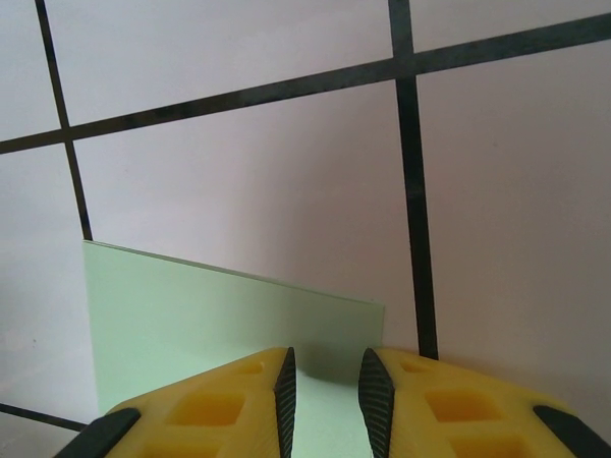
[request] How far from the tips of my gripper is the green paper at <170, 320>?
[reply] about 51 mm
